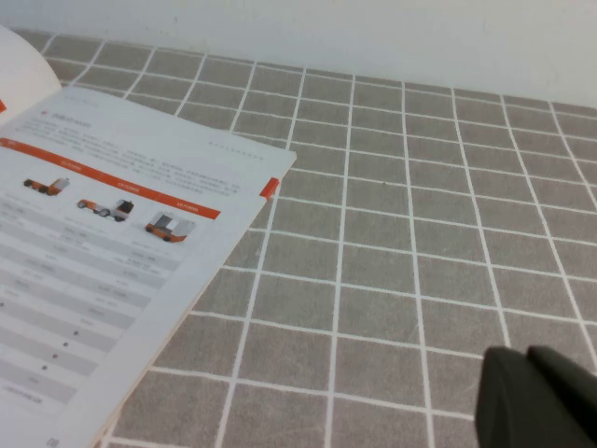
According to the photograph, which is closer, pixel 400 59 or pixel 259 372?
pixel 259 372

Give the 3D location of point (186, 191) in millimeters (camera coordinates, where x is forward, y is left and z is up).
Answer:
(380, 74, 30)

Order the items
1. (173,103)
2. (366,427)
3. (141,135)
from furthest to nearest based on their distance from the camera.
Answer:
(173,103), (141,135), (366,427)

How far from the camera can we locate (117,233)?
33.9 centimetres

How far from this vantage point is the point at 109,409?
0.838 ft

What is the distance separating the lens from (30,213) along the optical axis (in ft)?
1.140

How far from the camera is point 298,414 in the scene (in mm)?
267

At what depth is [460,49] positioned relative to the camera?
0.538m

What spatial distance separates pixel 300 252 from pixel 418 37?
287 mm

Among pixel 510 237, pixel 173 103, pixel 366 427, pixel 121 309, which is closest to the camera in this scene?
pixel 366 427

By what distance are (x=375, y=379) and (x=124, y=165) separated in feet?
0.749

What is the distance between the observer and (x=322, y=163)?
0.439 meters

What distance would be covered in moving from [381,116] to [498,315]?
0.238m

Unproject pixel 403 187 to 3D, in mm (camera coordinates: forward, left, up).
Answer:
(427, -80, 37)

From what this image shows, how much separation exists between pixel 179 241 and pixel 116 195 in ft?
0.200

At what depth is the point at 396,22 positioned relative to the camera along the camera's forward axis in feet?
1.727

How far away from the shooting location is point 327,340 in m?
0.304

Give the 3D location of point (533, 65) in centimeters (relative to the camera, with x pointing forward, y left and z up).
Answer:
(54.2, -22.4, 16.2)

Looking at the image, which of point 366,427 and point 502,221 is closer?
point 366,427

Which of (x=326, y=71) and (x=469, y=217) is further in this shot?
(x=326, y=71)

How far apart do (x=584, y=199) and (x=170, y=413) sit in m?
0.349

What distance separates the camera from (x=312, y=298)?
327mm

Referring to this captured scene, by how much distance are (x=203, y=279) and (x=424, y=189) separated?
7.52 inches
